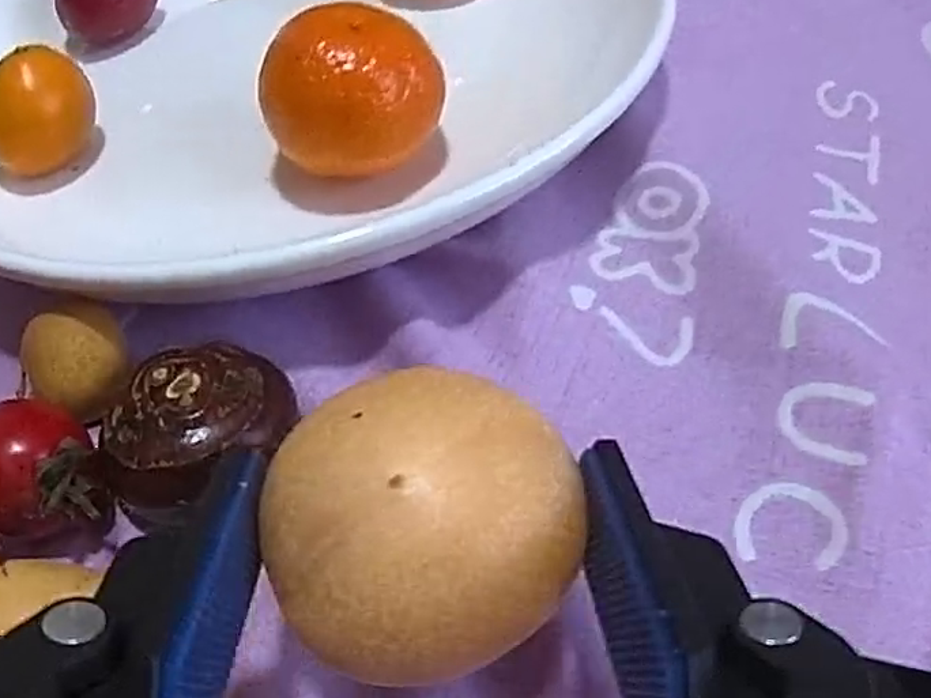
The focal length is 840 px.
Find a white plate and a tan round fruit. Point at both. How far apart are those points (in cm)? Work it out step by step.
White plate: at (185, 206), depth ≈ 22.9 cm
Tan round fruit: at (419, 513), depth ≈ 10.2 cm
Gap across the image ≈ 8.0 cm
Depth gap = 22.9 − 10.2 = 12.7 cm
Straight-line distance = √(gap across the image² + depth gap²) = √(8.0² + 12.7²) = 15.0 cm
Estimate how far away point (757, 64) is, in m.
0.26
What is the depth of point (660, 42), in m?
0.21
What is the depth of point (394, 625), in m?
0.10
